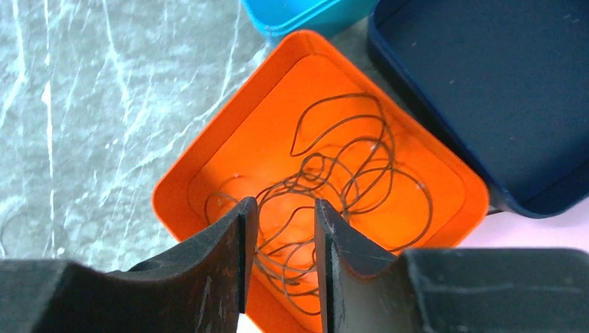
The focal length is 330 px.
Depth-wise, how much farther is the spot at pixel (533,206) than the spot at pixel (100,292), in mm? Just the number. 202
